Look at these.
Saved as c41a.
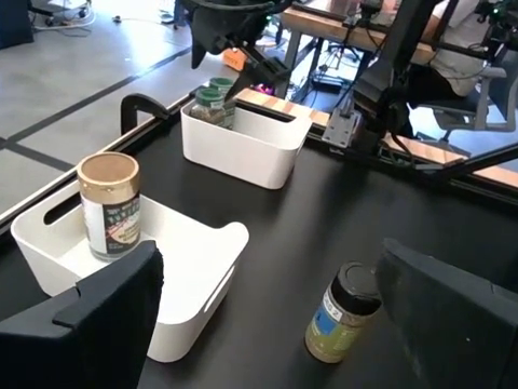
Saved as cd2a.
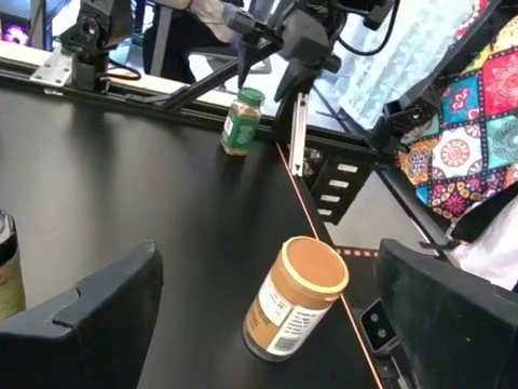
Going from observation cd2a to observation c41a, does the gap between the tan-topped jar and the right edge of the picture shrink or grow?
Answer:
Grow
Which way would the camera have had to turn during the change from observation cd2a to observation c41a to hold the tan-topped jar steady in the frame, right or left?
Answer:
Left
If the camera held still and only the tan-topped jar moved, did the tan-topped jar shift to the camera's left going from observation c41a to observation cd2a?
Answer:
No
